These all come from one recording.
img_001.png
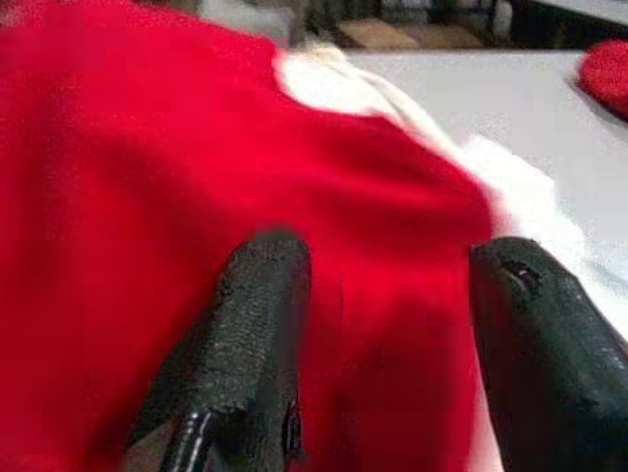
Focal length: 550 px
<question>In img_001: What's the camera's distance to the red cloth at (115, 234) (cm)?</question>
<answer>10.2 cm or so.</answer>
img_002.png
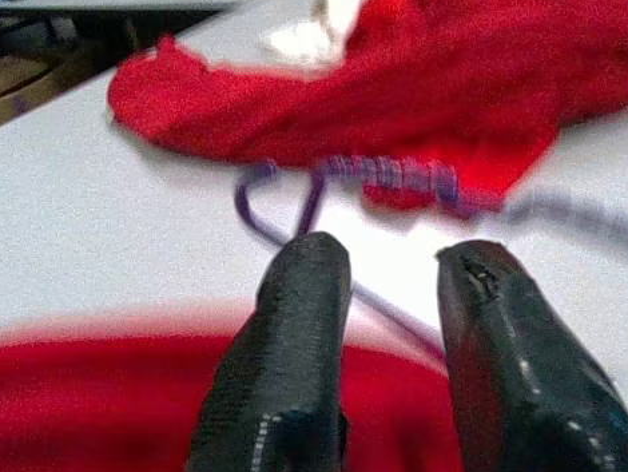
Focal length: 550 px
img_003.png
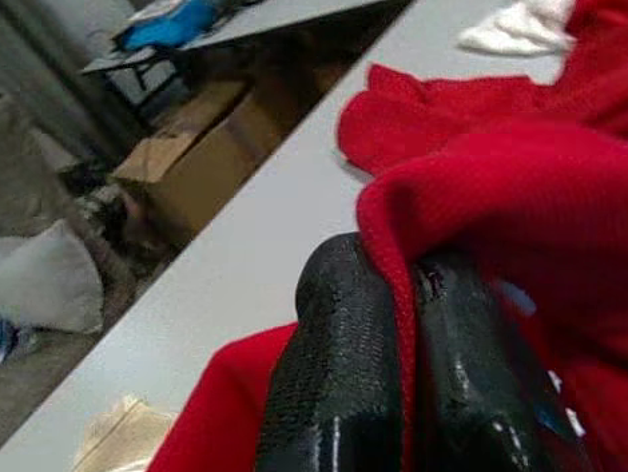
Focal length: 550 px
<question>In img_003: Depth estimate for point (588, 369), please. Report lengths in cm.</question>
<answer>Looks like 9.8 cm.</answer>
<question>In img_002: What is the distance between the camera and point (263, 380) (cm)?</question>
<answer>Around 6.1 cm.</answer>
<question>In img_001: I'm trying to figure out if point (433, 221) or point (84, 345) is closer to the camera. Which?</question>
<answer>Point (84, 345), by the look of it.</answer>
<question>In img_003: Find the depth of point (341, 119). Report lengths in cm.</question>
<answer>It's 59.2 cm away.</answer>
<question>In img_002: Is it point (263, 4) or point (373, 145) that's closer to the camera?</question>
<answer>Point (373, 145).</answer>
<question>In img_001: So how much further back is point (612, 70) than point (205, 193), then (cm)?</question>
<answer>Just about 47.8 cm.</answer>
